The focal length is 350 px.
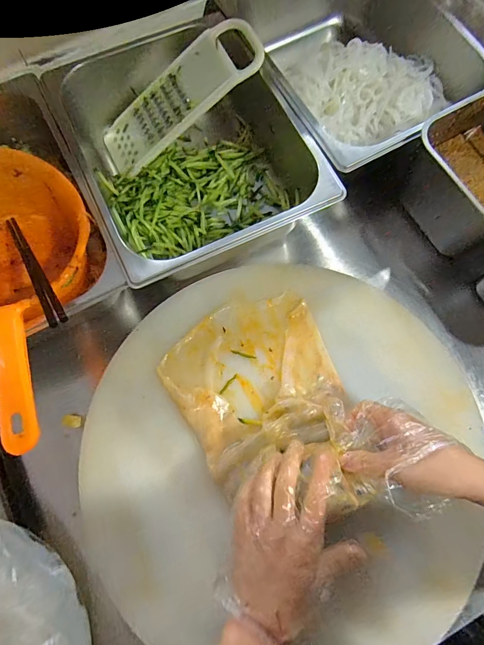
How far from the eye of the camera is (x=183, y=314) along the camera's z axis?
1.539ft

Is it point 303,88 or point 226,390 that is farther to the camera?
point 303,88

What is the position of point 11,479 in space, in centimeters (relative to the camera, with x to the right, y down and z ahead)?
(-27.8, 18.9, 42.1)

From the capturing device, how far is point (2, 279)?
0.445m

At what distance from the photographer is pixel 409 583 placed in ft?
1.256

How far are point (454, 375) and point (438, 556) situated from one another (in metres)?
0.201

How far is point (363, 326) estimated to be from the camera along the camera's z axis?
17.93 inches

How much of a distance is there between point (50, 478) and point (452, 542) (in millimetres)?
487

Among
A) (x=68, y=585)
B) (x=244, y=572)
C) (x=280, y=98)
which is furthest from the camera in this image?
(x=280, y=98)

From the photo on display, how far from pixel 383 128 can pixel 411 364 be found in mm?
321

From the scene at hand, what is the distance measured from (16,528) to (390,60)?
754mm

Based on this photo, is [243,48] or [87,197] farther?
[243,48]

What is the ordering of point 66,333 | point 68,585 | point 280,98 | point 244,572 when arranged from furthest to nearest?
1. point 66,333
2. point 280,98
3. point 68,585
4. point 244,572

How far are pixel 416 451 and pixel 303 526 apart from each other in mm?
120

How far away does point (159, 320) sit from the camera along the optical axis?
0.456m

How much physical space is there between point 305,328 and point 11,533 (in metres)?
0.389

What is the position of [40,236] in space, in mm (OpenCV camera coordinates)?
(-274, -116, 476)

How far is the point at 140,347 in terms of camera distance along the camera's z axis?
44.5cm

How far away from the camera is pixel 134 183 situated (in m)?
0.487

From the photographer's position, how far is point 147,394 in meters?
0.427

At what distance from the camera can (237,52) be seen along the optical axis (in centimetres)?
46.3

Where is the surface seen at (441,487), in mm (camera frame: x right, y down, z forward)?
(171, 141, 299)

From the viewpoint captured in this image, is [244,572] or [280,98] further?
[280,98]
